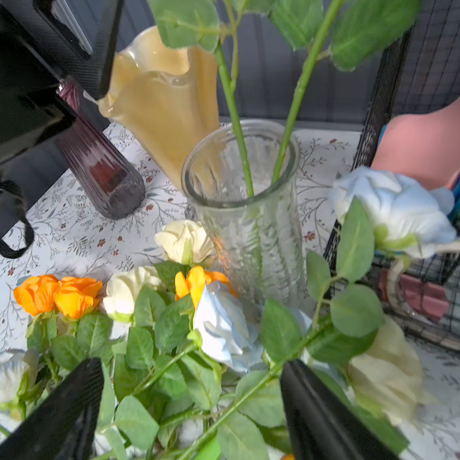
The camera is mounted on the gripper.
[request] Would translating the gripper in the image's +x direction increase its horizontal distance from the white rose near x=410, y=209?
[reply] Nope
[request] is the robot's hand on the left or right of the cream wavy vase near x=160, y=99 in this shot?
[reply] Right
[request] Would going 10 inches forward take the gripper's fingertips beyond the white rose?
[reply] Yep
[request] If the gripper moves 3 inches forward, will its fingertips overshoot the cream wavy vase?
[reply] Nope
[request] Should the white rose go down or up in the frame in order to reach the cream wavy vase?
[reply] Up
